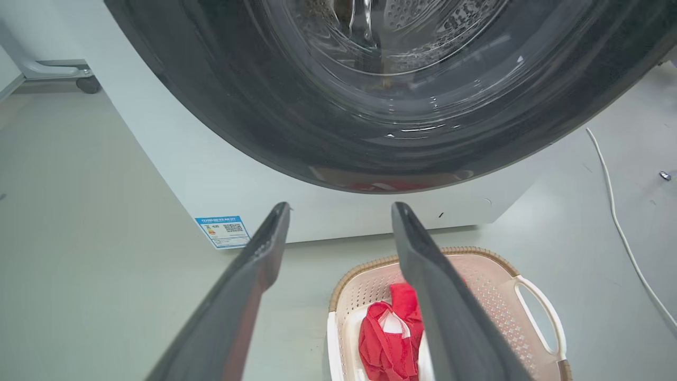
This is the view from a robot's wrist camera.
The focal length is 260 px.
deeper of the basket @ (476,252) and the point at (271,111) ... the basket @ (476,252)
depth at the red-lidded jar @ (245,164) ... no red-lidded jar in this image
